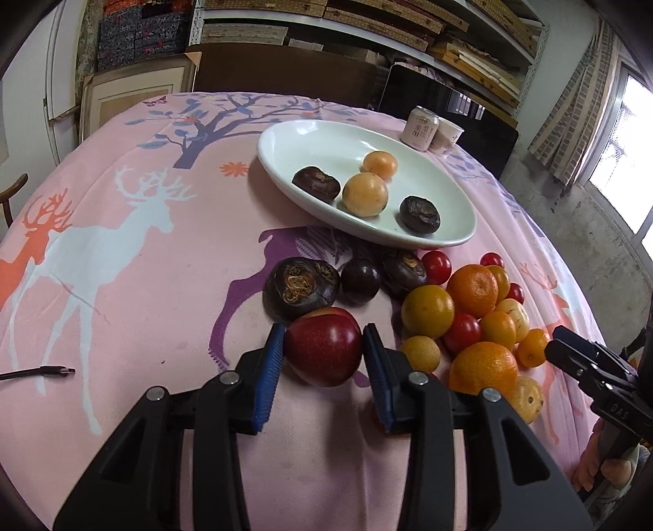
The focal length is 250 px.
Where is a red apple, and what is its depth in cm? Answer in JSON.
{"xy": [324, 351], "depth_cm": 10.6}
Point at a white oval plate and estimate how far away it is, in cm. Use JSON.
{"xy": [310, 143], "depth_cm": 29.7}
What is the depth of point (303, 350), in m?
0.11
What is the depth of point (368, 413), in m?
0.12
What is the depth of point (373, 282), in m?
0.16
